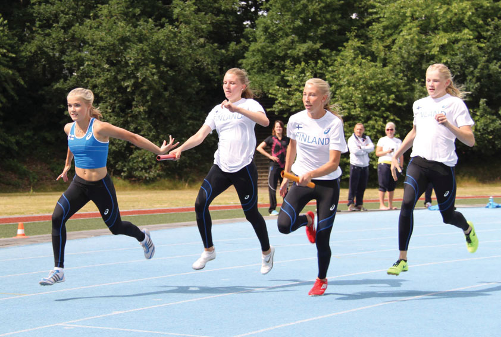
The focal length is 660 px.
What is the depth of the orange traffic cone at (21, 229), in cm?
1134.4
